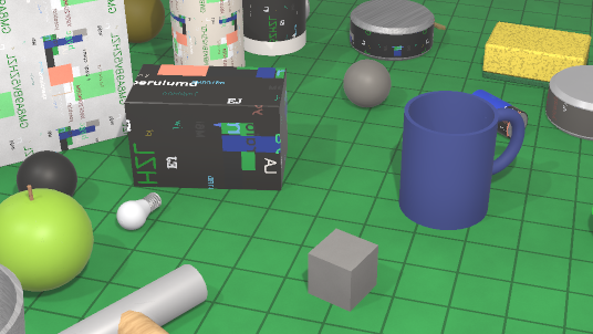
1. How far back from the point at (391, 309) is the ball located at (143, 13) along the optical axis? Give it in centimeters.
Approximately 31.5 cm
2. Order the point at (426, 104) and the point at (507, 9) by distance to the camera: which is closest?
The point at (426, 104)
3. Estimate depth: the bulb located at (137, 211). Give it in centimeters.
Approximately 66.7 cm
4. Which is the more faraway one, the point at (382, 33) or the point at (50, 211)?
The point at (382, 33)
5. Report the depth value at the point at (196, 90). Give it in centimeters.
Approximately 70.2 cm
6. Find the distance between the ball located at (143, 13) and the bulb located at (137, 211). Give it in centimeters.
Approximately 31.0 cm
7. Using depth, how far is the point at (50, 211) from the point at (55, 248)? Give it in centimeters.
Approximately 2.4 cm
